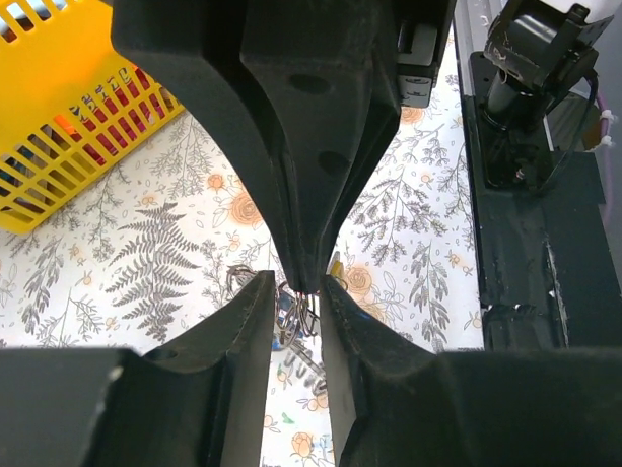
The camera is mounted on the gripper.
how far away is pixel (134, 7) from the camera in this shot
A) 3.7 cm
B) 7.1 cm
Answer: B
Measure pixel (576, 52) to pixel (138, 330), straight line.
A) 46.8 cm
B) 91.8 cm
Answer: A
Between pixel (158, 256) and pixel (40, 96), which is nearer the lens?
A) pixel (40, 96)
B) pixel (158, 256)
Answer: A
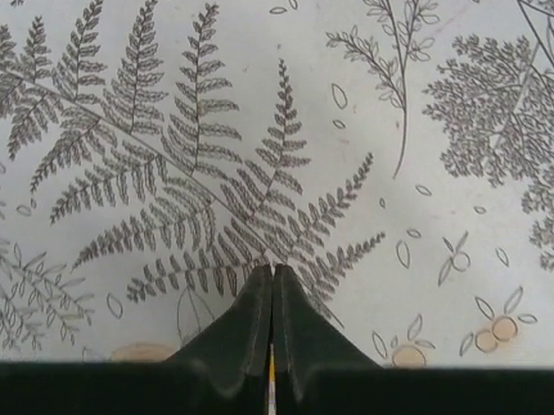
how far away is pixel (126, 93) from the camera in this shot
A) 9.9 cm
B) 16.9 cm
Answer: B
Measure pixel (292, 310) to pixel (112, 16), straight line.
A) 24.8 cm
B) 109.9 cm
C) 52.2 cm
D) 11.8 cm
Answer: D
Between pixel (292, 310) and pixel (45, 317), which is nearer the lens?
A) pixel (45, 317)
B) pixel (292, 310)
Answer: B
